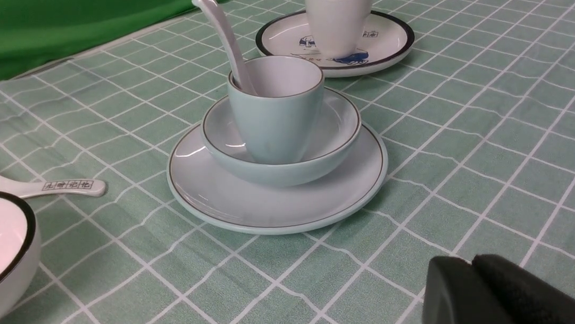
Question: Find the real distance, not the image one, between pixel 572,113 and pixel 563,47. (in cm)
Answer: 16.4 cm.

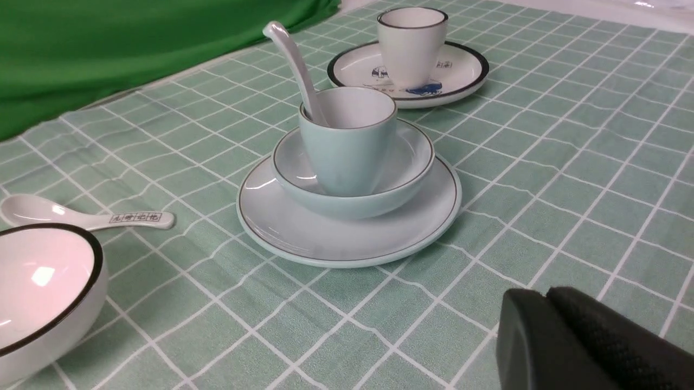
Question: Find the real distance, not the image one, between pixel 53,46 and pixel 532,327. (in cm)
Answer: 61.8 cm.

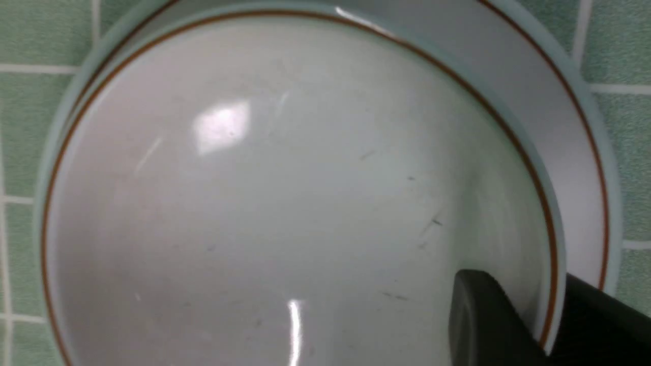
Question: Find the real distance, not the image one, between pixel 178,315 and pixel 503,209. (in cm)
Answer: 11.0 cm.

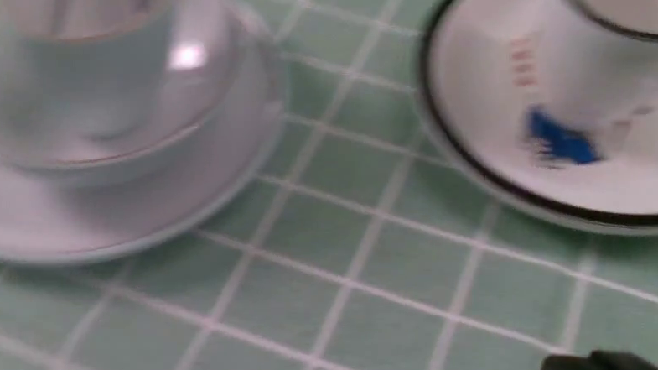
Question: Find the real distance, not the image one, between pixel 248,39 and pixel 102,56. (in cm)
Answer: 10.9 cm.

